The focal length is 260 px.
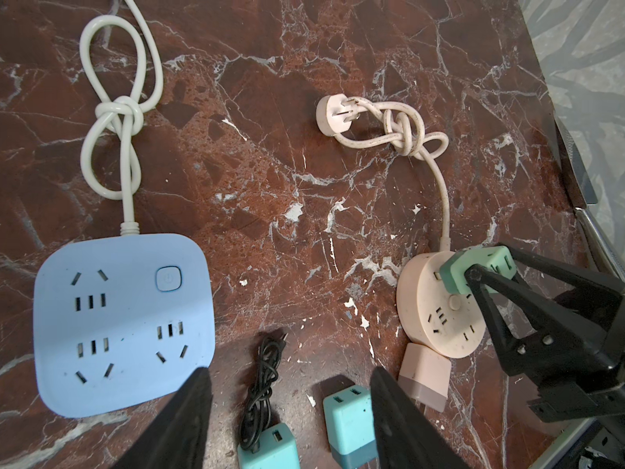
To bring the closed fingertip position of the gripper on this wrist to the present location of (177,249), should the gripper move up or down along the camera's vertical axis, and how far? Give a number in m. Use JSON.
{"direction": "up", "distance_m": 0.041}

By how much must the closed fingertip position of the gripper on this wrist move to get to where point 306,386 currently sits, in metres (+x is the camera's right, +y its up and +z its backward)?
(0.001, -0.074, -0.137)

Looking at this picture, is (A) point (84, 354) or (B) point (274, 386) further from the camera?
(B) point (274, 386)

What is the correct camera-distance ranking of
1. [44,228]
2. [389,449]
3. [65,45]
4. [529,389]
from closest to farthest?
[389,449] → [44,228] → [65,45] → [529,389]

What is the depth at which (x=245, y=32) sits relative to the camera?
0.856 ft

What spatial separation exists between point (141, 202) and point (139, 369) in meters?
0.11

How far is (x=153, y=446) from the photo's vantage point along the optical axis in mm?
59

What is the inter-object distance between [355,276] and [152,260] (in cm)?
18.3

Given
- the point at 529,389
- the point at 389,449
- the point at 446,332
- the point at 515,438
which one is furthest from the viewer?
the point at 529,389

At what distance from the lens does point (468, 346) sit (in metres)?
0.28

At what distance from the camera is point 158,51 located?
0.22m

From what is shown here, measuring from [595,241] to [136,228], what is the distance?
0.65 metres

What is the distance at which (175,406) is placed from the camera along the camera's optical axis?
2.80 inches

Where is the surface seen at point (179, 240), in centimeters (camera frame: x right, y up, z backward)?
(-9.4, -0.4, -17.8)

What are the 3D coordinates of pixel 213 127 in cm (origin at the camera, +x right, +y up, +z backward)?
(-9.1, 9.0, -23.1)

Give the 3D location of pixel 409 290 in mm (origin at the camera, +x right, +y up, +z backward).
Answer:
(97, -54, -276)

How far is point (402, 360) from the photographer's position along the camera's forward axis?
11.00 inches

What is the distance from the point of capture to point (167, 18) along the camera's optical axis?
0.23m

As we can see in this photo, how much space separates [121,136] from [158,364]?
154 mm

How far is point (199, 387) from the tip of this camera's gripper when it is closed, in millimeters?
31

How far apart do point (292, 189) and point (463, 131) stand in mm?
282

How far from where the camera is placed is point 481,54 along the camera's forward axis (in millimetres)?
441

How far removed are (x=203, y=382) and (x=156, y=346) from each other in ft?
0.34

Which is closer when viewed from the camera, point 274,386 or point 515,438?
point 274,386

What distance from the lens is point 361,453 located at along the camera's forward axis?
8.46 inches

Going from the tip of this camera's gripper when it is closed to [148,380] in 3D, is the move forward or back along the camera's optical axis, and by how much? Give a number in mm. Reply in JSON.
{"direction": "forward", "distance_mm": 63}

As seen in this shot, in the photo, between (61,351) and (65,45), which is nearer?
(61,351)
